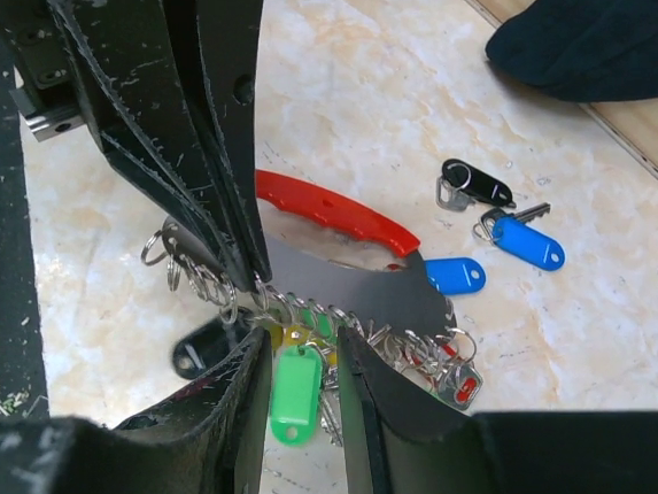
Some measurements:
Right or left? Which way must the blue tag at column 539, row 249 be moved for it to appear horizontally centred in the photo? left
Taking the blue tag at column 539, row 249 as the reference point, is the green tag at column 296, row 390 to the right or to the left in the picture? left
As seen in the frame, should the blue tag at column 539, row 249 be carried up or down to reach the green tag at column 296, row 390? down
